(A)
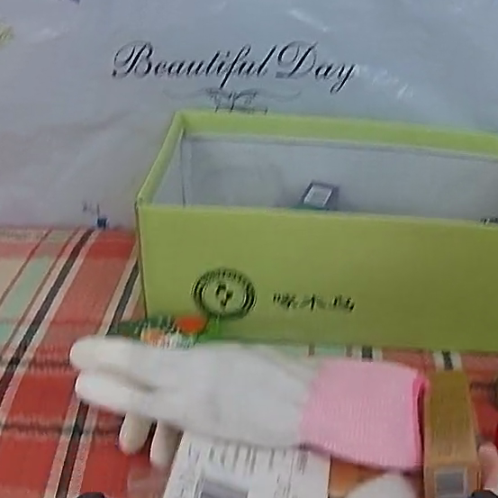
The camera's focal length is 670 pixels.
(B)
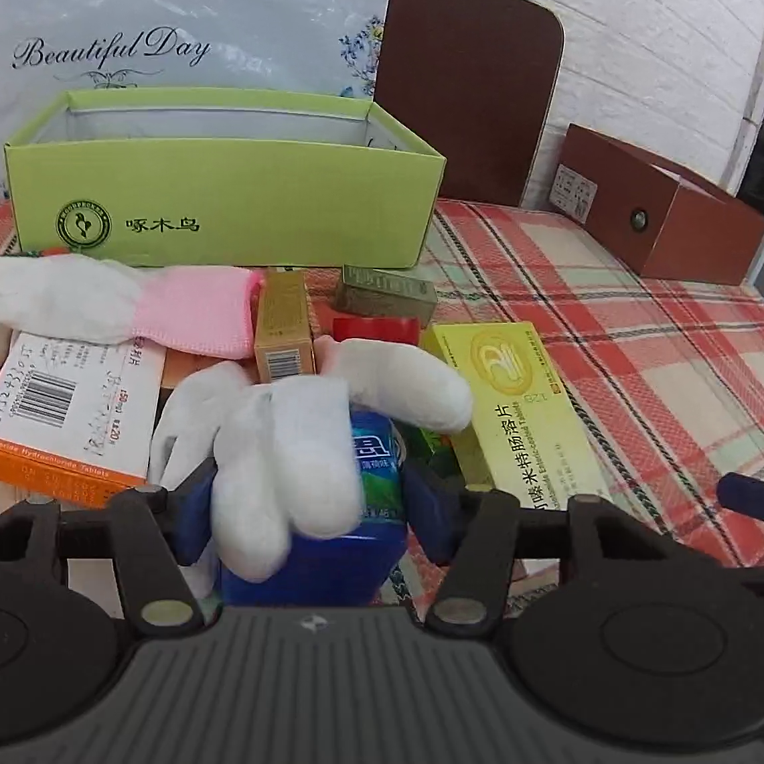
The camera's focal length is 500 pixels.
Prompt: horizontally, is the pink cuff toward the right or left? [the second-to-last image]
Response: right

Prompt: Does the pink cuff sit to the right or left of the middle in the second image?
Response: left

